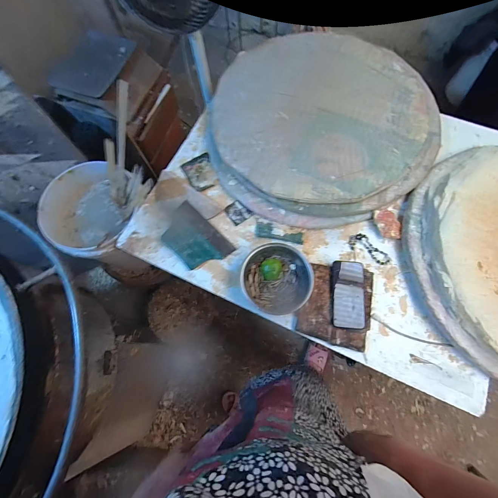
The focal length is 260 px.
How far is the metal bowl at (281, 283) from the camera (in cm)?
63.9
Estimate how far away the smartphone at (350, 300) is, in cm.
64.0
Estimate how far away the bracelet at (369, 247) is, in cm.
69.1
